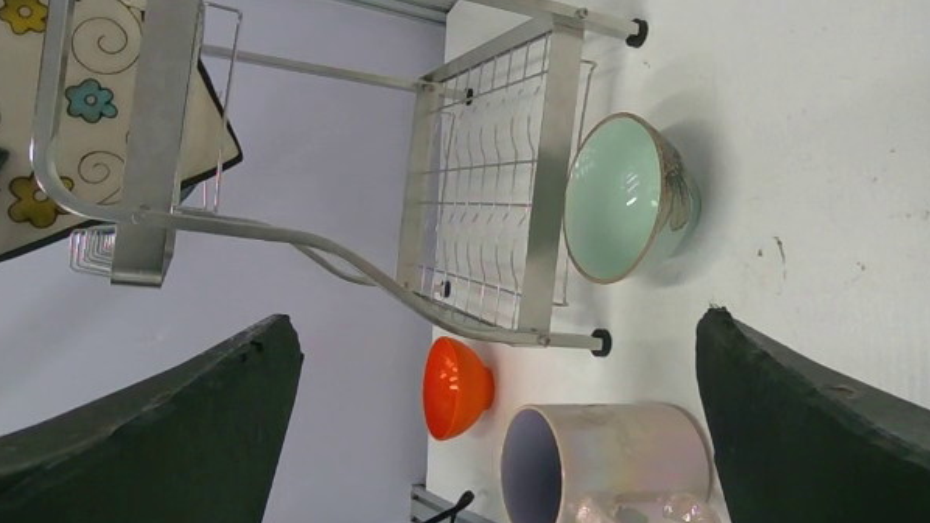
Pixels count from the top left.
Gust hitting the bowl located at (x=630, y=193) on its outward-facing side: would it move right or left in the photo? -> Left
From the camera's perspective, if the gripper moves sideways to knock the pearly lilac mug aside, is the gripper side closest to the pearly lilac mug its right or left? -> Right
